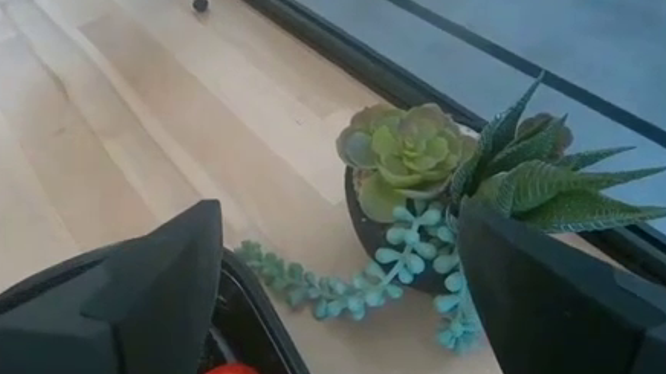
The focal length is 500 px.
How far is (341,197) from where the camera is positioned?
1.069 feet

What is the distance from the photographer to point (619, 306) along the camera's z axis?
2.65 inches

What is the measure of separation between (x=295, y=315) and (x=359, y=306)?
0.041m

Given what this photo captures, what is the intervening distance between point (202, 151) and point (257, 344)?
0.163m

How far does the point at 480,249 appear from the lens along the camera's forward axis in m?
0.100

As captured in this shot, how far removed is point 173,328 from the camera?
8.1 cm

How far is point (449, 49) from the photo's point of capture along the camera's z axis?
1810mm

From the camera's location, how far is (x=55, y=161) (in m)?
0.337

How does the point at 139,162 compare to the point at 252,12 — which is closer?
the point at 139,162

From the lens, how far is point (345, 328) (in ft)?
0.889

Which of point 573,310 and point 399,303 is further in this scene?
point 399,303

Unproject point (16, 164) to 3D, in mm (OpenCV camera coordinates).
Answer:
(-225, -16, 335)

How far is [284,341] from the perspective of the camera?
0.720 feet

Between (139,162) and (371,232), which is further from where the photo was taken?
(139,162)

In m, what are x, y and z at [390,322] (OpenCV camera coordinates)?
(0.030, 0.072, 0.274)

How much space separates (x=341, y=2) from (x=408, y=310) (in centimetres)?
190.8

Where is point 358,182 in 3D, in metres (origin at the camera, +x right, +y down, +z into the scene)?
(0.012, -0.003, 0.255)

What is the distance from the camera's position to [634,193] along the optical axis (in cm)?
141.1

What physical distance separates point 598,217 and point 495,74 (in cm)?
164.7

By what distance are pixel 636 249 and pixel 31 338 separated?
12.47 inches

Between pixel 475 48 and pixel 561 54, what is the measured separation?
298 mm

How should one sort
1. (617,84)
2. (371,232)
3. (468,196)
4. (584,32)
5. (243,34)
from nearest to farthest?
(468,196), (371,232), (243,34), (617,84), (584,32)

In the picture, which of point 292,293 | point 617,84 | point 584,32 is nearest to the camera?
point 292,293
